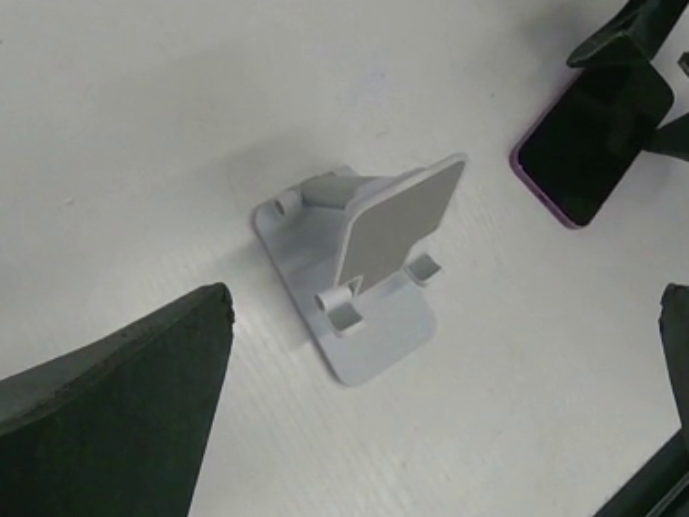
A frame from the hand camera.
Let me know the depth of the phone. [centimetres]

~48 cm

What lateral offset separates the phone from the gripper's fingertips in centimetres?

8 cm right

